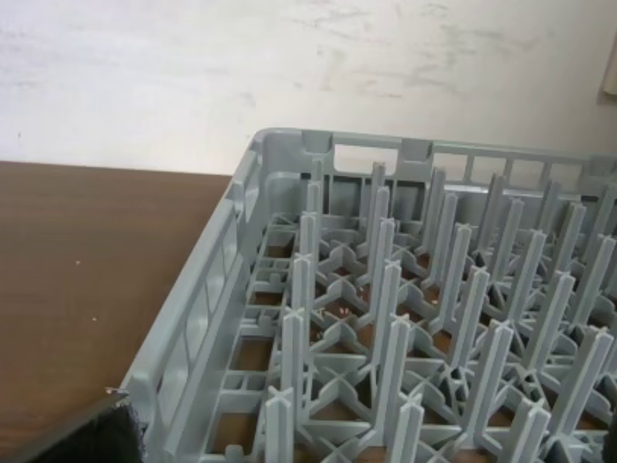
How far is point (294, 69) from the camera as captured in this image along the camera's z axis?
0.567 m

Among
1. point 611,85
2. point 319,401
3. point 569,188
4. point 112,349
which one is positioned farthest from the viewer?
point 611,85

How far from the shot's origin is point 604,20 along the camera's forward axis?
517mm

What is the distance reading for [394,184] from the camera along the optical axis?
488 millimetres

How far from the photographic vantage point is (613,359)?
1.030 ft

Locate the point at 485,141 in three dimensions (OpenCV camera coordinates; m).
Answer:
(0.223, -0.112, 0.595)

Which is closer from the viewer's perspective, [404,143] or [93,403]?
[93,403]

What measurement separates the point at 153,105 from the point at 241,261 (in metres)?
0.323

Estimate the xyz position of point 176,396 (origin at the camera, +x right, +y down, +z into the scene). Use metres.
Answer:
(-0.057, 0.073, 0.225)

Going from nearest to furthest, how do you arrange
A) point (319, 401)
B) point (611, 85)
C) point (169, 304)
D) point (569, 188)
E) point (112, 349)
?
point (169, 304), point (319, 401), point (112, 349), point (569, 188), point (611, 85)

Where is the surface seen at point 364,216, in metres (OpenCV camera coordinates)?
(0.057, -0.015, 0.485)

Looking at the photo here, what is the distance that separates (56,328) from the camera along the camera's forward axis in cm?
37.8

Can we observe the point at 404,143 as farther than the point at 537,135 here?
No

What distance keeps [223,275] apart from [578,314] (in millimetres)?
271

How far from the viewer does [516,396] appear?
29.6 centimetres

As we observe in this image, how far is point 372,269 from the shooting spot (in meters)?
0.396

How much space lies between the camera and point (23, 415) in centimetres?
31.1

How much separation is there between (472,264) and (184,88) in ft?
1.242

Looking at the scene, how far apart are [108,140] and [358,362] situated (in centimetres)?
44.9

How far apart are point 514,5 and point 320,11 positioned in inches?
8.38

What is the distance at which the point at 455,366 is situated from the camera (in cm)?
31.7

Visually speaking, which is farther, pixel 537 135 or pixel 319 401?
pixel 537 135

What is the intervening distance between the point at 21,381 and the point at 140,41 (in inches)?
14.93
